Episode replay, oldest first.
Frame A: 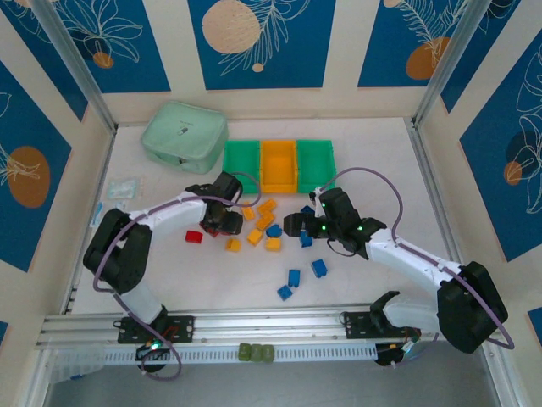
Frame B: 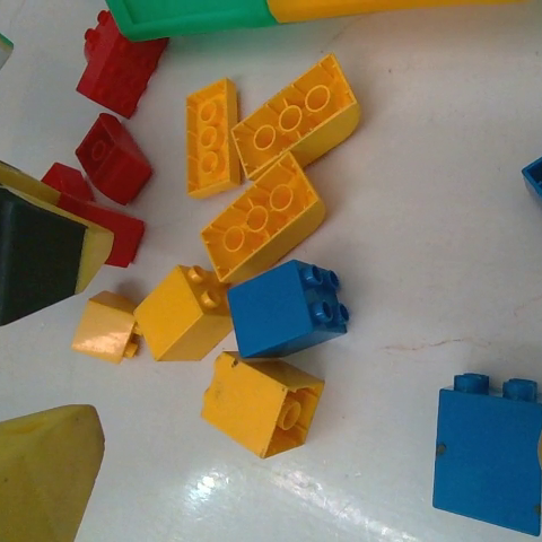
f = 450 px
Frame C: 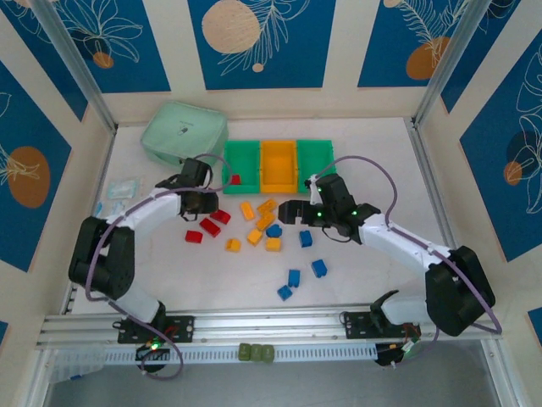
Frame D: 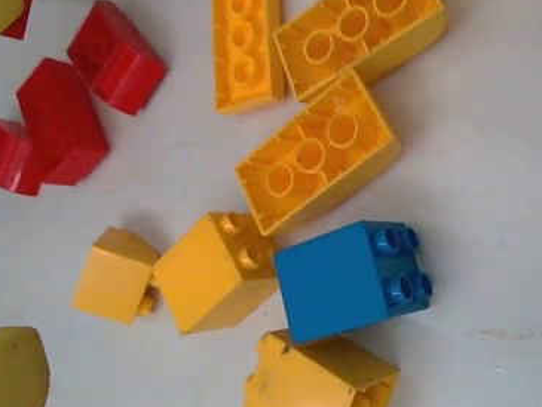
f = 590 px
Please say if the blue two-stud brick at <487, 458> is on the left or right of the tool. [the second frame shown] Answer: right
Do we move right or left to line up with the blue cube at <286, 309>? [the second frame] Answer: left
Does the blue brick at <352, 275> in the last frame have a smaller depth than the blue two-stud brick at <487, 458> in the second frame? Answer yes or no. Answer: no
